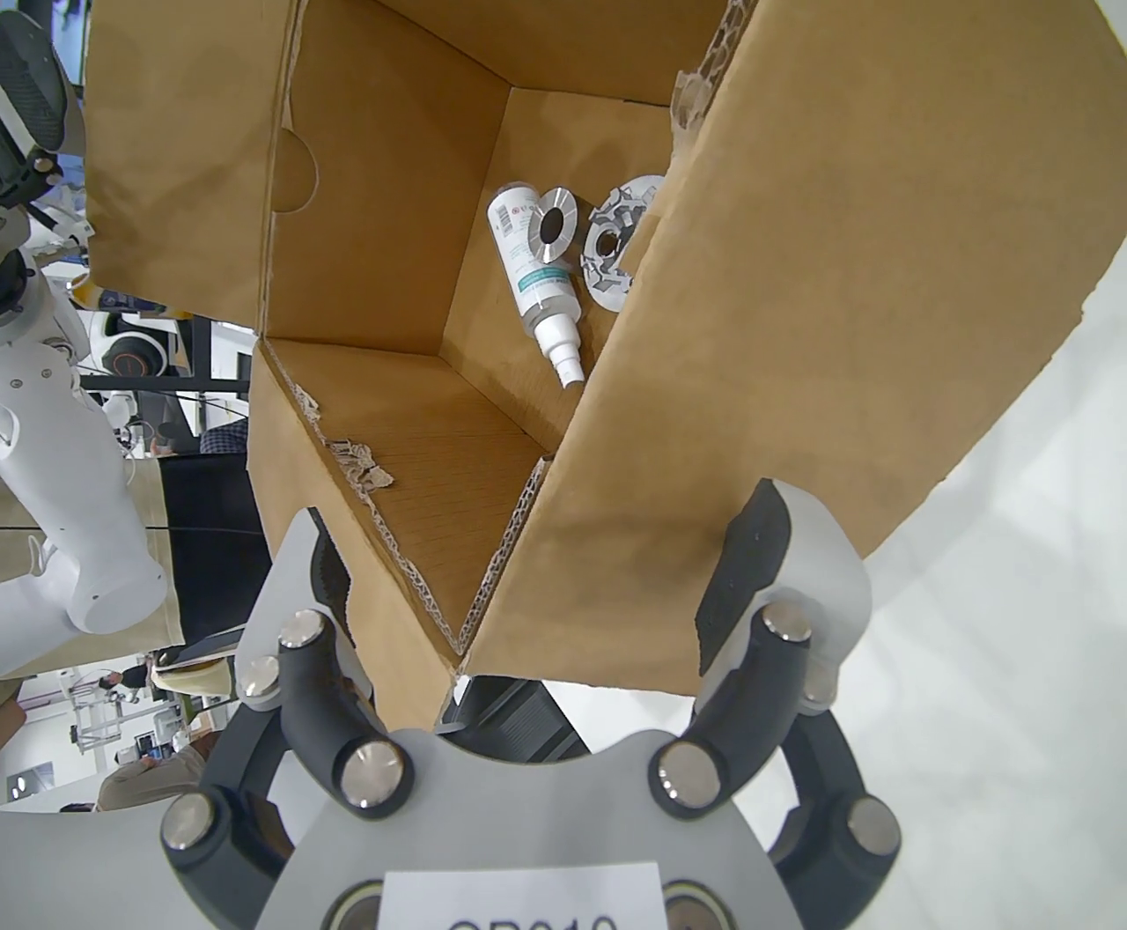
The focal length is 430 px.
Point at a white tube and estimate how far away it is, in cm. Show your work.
Pixel: (549, 311)
Endpoints: (514, 294), (568, 275)
Size in pixels = √((568 - 514)² + (294 - 275)²) = 57 px
Actual size ≈ 3.8 cm
Distance = focal length · actual size / size in pixels = 430 · 3.8 / 57 = 28.7 cm
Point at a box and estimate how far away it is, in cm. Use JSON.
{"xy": [447, 483], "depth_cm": 24.3}
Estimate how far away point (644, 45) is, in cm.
17.9
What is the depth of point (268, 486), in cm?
30.2
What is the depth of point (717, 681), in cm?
7.4
